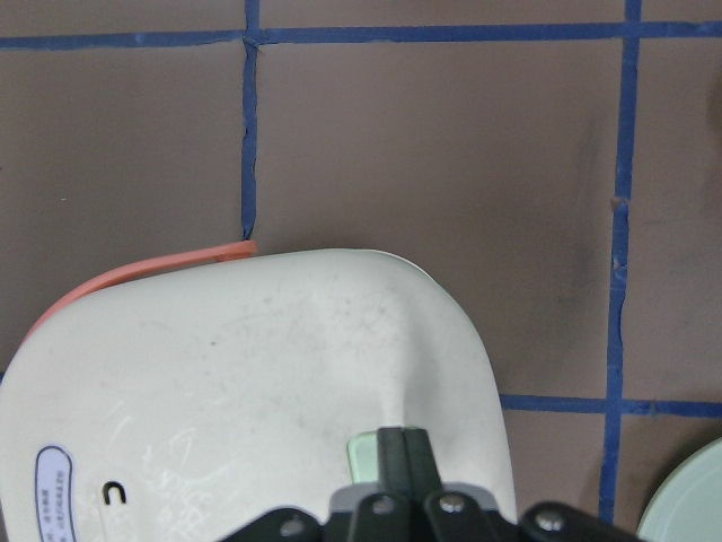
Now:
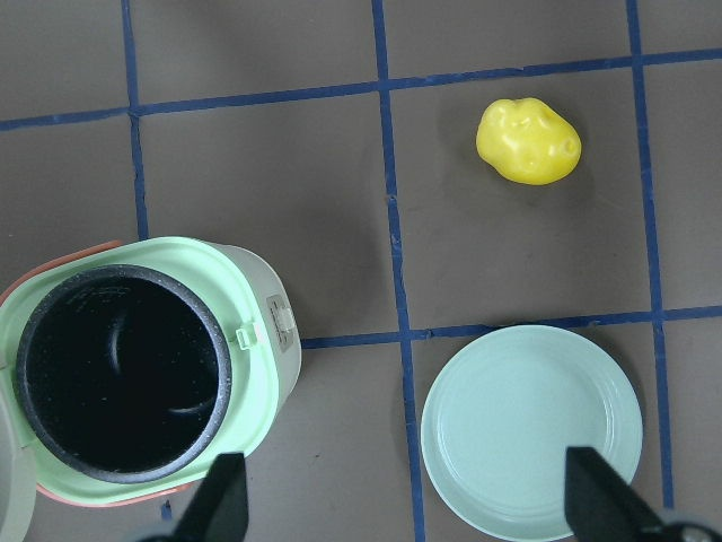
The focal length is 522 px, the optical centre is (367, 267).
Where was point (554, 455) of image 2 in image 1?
out of view
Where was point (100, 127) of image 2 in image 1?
[202, 56]
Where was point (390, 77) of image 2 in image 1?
[644, 18]
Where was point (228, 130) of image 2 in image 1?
[387, 78]
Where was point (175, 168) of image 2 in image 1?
[303, 127]
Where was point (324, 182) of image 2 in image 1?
[522, 168]
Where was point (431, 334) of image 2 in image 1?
[654, 409]
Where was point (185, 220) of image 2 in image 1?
[310, 204]
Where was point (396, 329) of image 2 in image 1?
[602, 395]
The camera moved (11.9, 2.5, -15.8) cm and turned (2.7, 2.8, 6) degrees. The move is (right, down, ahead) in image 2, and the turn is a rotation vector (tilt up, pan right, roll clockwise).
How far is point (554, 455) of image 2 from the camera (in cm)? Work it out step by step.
Match in image 1: out of view, so can't triangulate
Depth by eye ~ 49.4 cm
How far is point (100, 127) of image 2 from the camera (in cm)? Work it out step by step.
Match in image 1: (202, 56)
Lens distortion: small
Without the rotation = (202, 56) rotated by (-2.7, -2.8, -6) degrees = (157, 100)
Shift in x = 157 - 100 = 57 px
Pixels from centre = 157 - 367 = -210 px
Depth = (focal length * move right - pixels from centre * move ahead) / shift = (522 * 11.9 - (-210) * (-15.8)) / 57 = (6211.8 - 3318) / 57 = 2893.8 / 57 = 50.8 cm
